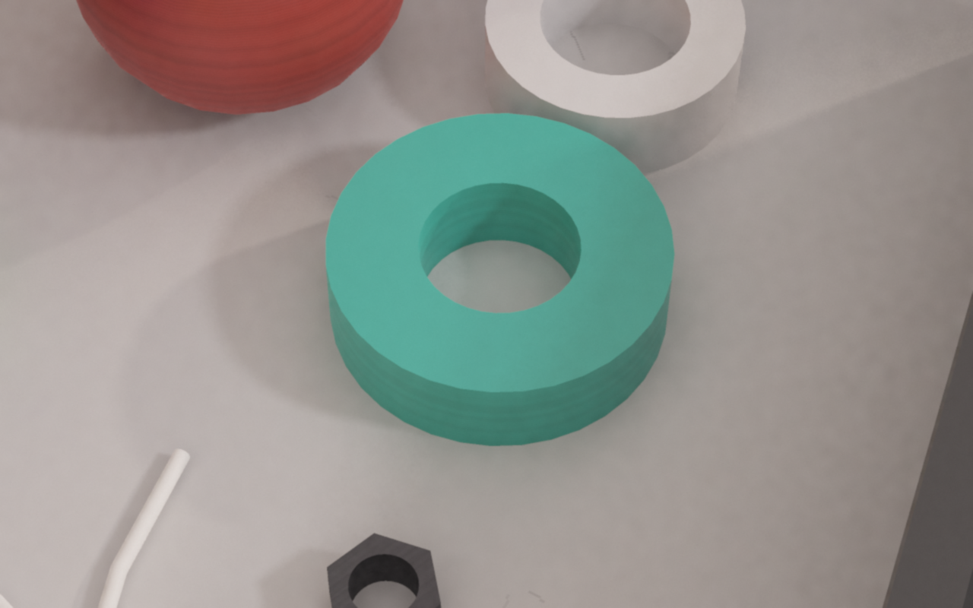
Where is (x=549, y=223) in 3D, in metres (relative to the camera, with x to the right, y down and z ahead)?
(0.013, -0.016, 0.468)

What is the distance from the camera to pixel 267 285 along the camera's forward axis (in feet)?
1.548

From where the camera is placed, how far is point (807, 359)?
0.462 meters

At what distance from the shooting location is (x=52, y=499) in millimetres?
442

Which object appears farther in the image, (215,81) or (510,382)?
(215,81)

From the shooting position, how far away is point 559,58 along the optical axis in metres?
0.483

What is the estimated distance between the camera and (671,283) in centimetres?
47.3

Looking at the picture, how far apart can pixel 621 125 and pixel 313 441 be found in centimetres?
9.2

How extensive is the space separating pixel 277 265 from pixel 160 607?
81mm

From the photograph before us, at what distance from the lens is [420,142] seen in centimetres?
46.9

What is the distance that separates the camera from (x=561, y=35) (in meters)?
0.511

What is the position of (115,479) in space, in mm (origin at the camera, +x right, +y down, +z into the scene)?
(-71, 34, 445)

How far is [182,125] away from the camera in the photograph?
497 mm

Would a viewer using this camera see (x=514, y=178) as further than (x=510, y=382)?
Yes

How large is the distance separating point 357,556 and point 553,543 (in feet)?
0.127

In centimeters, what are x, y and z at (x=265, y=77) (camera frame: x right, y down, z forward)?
(-4.4, -4.5, 46.4)

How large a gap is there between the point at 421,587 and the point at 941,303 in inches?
4.99

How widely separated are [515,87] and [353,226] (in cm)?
5.0

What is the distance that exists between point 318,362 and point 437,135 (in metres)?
0.053

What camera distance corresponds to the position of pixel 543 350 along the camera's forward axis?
0.440 metres
